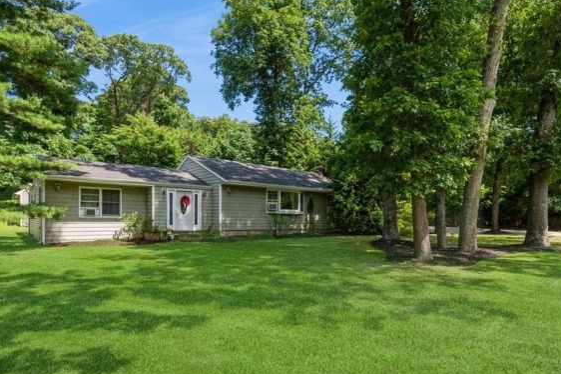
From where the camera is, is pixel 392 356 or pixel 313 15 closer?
pixel 392 356

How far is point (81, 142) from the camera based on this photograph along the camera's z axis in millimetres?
24660

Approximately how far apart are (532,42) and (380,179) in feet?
24.6

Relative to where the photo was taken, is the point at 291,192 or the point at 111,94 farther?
the point at 111,94

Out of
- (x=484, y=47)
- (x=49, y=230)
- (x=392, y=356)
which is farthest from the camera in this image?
(x=49, y=230)

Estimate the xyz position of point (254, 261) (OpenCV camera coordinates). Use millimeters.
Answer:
(-657, 1844, 9173)

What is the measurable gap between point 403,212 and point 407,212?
0.87 ft

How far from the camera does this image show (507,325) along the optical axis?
4.46m

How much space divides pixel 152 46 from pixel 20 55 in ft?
113

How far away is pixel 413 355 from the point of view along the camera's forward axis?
11.6 feet

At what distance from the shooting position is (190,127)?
122ft

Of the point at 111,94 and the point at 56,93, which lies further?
the point at 111,94

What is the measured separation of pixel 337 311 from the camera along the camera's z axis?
500 centimetres

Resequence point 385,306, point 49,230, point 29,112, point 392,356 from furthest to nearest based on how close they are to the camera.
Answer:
point 49,230 → point 385,306 → point 29,112 → point 392,356

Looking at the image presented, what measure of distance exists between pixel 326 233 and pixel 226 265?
11.5m

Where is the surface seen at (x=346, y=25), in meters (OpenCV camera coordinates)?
(4.33, -10.48, 25.87)

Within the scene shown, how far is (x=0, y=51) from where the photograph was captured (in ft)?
14.0

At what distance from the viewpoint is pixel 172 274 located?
7.39m

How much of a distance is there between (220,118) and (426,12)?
144ft

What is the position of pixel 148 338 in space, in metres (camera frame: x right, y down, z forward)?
(-1.43, 1.63, 3.93)

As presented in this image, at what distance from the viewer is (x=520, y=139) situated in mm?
11773

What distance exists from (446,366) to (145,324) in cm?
330

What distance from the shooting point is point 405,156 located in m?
9.03
